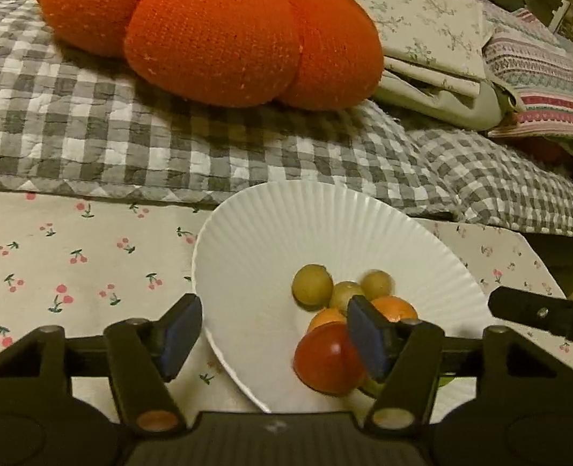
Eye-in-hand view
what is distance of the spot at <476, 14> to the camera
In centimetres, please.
around 54.0 cm
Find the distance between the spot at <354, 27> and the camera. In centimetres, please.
around 31.2 cm
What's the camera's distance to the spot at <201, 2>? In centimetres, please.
around 23.3 cm
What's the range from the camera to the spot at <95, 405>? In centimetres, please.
around 16.2 cm
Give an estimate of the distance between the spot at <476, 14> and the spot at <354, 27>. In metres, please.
around 0.391 m
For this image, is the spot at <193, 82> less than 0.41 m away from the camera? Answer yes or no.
yes
